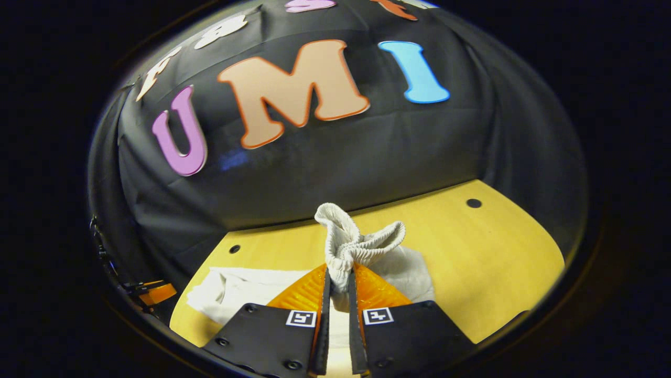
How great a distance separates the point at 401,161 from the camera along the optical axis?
0.43 meters

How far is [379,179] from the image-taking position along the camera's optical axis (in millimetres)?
452

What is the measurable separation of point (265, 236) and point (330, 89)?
1.605 feet

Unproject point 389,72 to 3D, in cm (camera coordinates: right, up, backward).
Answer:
(12.6, 32.2, -28.1)

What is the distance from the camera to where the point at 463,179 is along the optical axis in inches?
19.13

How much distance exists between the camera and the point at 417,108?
1.117 ft

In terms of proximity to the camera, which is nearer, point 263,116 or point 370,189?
point 263,116

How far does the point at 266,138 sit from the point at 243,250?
1.207 ft

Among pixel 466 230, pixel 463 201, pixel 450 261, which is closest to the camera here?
pixel 450 261

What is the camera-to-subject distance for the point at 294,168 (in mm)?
411

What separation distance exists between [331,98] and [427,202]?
0.42m

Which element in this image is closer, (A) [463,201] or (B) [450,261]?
(B) [450,261]

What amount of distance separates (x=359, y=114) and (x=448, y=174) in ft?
1.22

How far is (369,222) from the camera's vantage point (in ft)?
1.45

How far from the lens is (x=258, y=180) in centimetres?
41.7

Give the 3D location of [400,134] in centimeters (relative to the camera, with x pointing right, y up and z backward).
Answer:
(16.3, 17.0, -38.2)

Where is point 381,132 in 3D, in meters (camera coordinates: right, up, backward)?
(0.110, 0.170, -0.375)

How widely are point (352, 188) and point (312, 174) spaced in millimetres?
118

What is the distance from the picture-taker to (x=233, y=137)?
329 mm

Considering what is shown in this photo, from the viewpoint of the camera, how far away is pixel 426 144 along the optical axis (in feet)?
1.32

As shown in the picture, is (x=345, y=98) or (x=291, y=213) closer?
(x=345, y=98)

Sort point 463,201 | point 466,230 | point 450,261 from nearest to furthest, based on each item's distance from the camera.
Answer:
point 450,261
point 466,230
point 463,201

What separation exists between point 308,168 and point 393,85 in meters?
0.32
